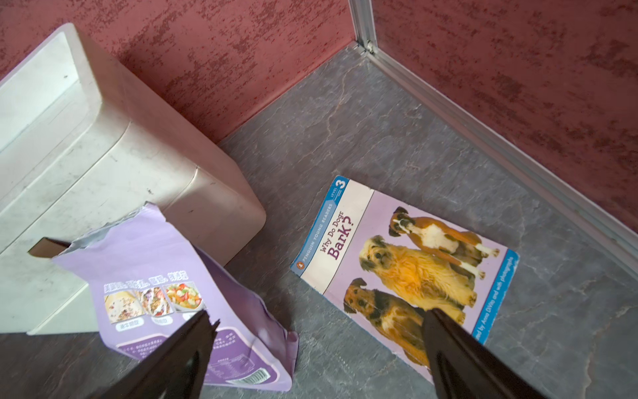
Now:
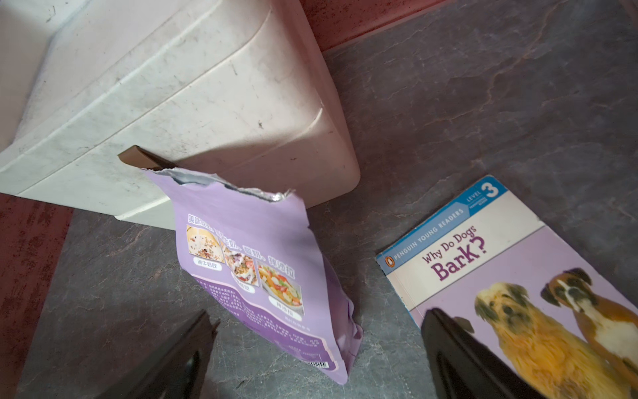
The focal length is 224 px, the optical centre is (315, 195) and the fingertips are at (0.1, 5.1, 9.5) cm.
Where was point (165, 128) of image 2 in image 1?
[69, 214]
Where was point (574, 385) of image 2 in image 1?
[427, 282]
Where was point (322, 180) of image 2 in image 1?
[229, 224]
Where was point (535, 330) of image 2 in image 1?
[395, 259]
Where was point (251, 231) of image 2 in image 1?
[150, 259]
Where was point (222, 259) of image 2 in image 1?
[141, 310]
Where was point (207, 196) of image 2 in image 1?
[108, 246]
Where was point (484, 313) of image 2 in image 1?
[367, 266]
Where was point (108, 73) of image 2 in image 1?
[17, 187]
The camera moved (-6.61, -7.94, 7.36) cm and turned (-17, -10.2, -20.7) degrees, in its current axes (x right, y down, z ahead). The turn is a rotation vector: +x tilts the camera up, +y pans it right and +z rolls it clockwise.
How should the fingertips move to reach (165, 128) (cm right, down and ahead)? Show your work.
Match in image 1: (69, 214)
Lens distortion: small, but non-square pixels can throw off triangulation
Estimated depth ~ 15.3 cm
Right of the camera ~ -10.2 cm
Down from the camera ~ -4.3 cm
From the fingertips = (right, down, depth) - fingertips = (-10.2, -4.3, 15.3) - (0.1, 5.1, 9.5) = (-10.3, -9.4, 5.8) cm
Between the fingers? no
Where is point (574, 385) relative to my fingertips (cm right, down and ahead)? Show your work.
Match in image 1: (427, 282)
Lens distortion: small
Without the rotation = (427, 282) rotated by (17, 10.2, 20.7) degrees = (440, 257)
Parallax in x = 440 - 574 = -134 px
Pixels from centre = 440 - 315 = 125 px
Depth = (focal length * move right - pixels from centre * move ahead) / parallax = (224 * (-6.61) - 125 * 7.36) / (-134) = (-1480.64 - 920) / (-134) = -2400.64 / (-134) = 17.9 cm
Right of the camera ~ 20.8 cm
Down from the camera ~ 14.2 cm
From the fingertips = (right, down, depth) - fingertips = (20.8, 14.2, 17.9) - (0.1, 5.1, 9.5) = (20.7, 9.1, 8.4) cm
Between the fingers? no
